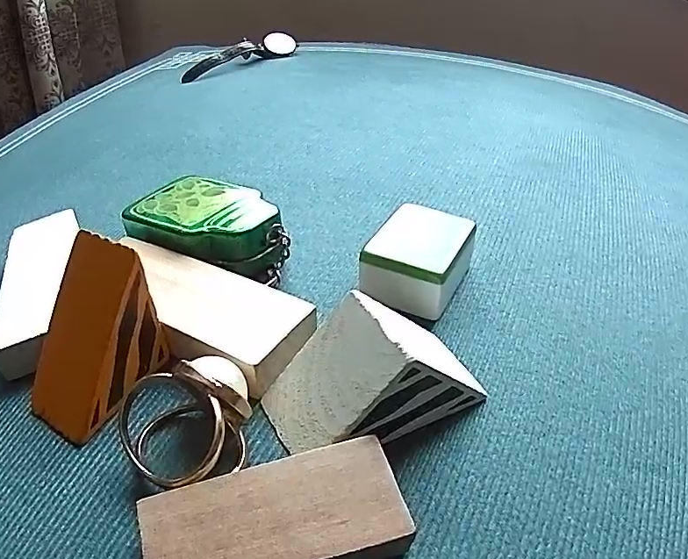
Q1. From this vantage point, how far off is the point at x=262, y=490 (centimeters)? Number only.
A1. 11.3

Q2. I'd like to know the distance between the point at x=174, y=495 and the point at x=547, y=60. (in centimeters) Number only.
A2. 67.6

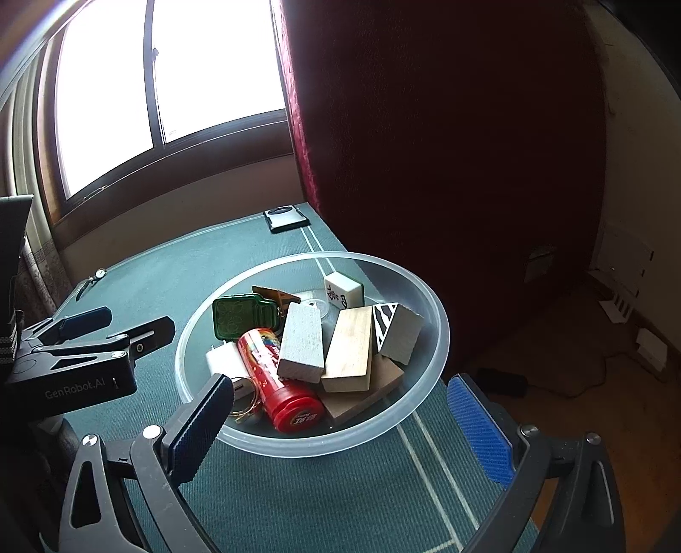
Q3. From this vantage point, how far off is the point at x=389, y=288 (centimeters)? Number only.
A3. 27.0

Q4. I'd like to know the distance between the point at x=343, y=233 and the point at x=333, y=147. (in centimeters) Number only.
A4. 19.9

